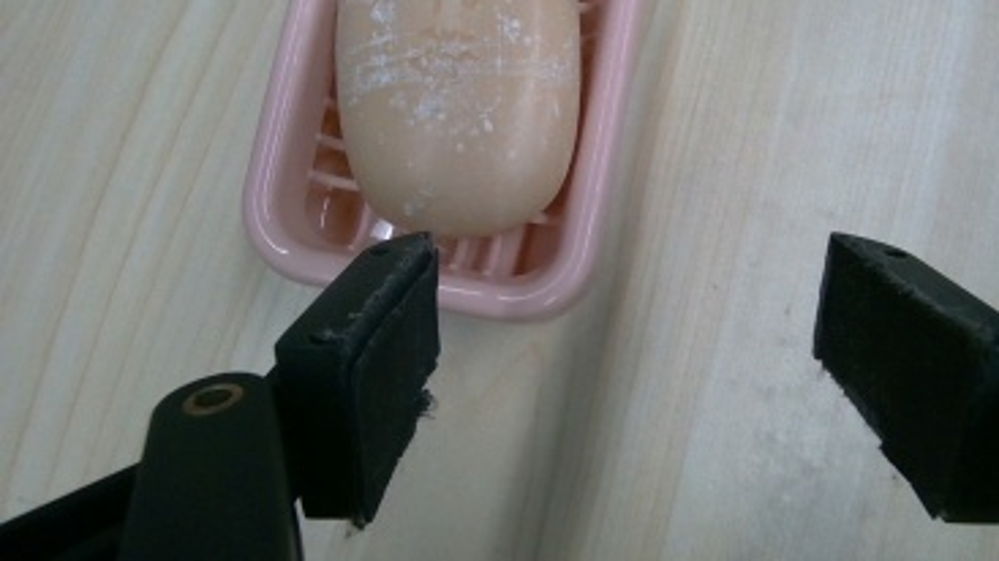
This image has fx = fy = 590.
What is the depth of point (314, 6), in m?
0.147
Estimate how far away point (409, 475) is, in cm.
16.2
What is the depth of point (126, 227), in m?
0.172
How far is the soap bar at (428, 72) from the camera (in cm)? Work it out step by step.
Physical size ≈ 5.5 cm
Edge pixels: (338, 72), (578, 72)
Apparent size = 578 - 338 = 240 px
Depth = focal length × physical size / apparent size = 590 × 5.5 / 240 = 13.5 cm
